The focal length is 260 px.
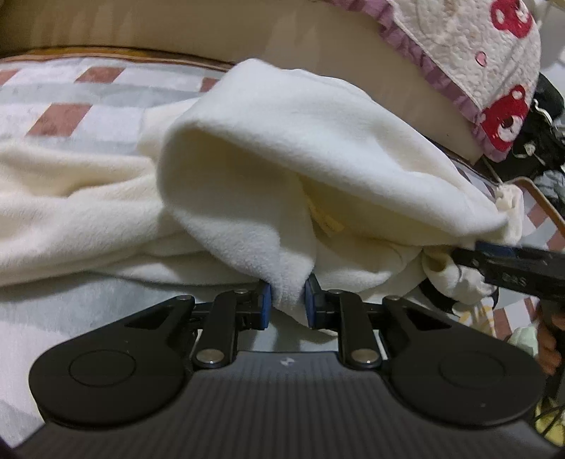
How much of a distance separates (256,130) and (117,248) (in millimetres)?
110

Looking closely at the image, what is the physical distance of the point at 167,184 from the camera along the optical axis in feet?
0.39

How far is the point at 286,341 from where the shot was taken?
170 mm

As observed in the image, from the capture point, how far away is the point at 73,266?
129mm

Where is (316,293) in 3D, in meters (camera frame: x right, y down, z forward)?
(0.013, 0.033, 0.111)

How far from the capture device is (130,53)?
34.5cm

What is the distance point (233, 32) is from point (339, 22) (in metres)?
0.20

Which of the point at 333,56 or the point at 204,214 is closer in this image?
the point at 204,214

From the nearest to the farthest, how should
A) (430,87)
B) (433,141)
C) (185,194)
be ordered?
(185,194), (430,87), (433,141)

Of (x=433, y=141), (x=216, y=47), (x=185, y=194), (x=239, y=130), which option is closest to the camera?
(x=239, y=130)

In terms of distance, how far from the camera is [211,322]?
0.255ft

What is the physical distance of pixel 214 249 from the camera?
128 millimetres

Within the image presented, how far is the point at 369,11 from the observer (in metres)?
0.33

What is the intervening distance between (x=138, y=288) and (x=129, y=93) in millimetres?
253

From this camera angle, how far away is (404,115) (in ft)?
1.86

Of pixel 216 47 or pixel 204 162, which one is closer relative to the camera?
pixel 204 162

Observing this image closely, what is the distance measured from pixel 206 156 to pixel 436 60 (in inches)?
22.47

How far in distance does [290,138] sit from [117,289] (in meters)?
0.14

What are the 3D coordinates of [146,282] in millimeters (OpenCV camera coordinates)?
(-92, 42, 153)

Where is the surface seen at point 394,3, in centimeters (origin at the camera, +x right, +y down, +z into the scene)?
(19.2, -38.1, 32.0)

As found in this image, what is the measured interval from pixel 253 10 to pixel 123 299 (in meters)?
0.47

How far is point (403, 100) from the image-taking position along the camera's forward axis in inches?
20.92

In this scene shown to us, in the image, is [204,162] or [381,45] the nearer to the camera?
[204,162]
